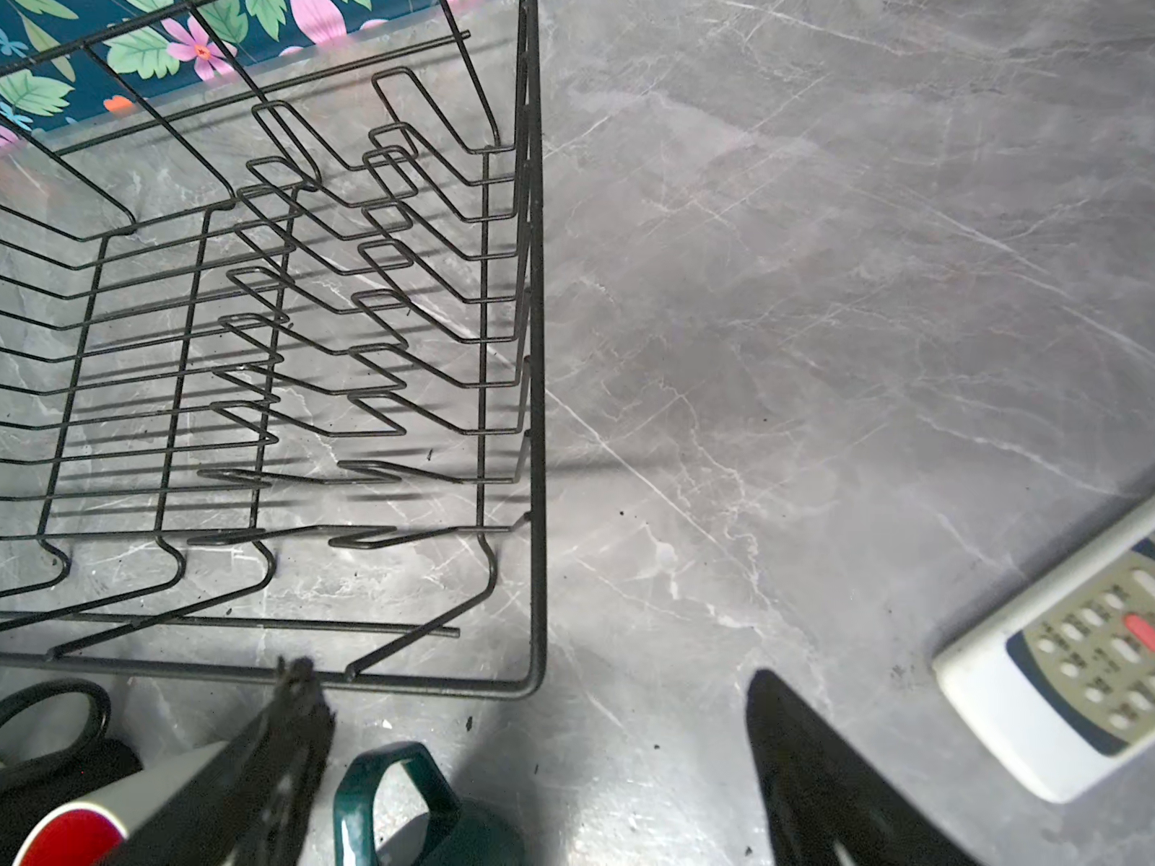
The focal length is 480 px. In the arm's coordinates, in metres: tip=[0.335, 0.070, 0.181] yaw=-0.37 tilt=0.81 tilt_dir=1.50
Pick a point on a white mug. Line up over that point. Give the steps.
White mug: pixel (89, 825)
Spot straight below the gripper: (625, 620)
Offset right in the image ~ -0.255 m
Offset up in the image ~ -0.087 m
Image right, in the arm's axes = (cos(yaw), sin(yaw)) = (cos(-0.37), sin(-0.37)) = (0.932, -0.362)
Image up, in the arm's axes = (-sin(yaw), cos(yaw)) = (0.362, 0.932)
Move = offset right * image right + offset up * image up = -0.255 * (0.932, -0.362) + (-0.087) * (0.362, 0.932) = (-0.269, 0.011) m
New position = tip + move = (0.335, 0.070) + (-0.269, 0.011) = (0.066, 0.081) m
Length of the move = sqrt((-0.269)**2 + 0.011**2) = 0.269 m
Already lined up (within 0.02 m)? 0.269 >= 0.02, so no
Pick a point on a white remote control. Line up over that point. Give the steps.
White remote control: pixel (1065, 680)
Spot straight below the gripper: (625, 620)
Offset right in the image ~ 0.169 m
Offset up in the image ~ -0.018 m
Image right, in the arm's axes = (cos(yaw), sin(yaw)) = (cos(-0.37), sin(-0.37)) = (0.932, -0.362)
Image up, in the arm's axes = (-sin(yaw), cos(yaw)) = (0.362, 0.932)
Move = offset right * image right + offset up * image up = 0.169 * (0.932, -0.362) + (-0.018) * (0.362, 0.932) = (0.151, -0.078) m
New position = tip + move = (0.335, 0.070) + (0.151, -0.078) = (0.486, -0.008) m
Length of the move = sqrt(0.151**2 + (-0.078)**2) = 0.170 m
Already lined up (within 0.02 m)? 0.170 >= 0.02, so no
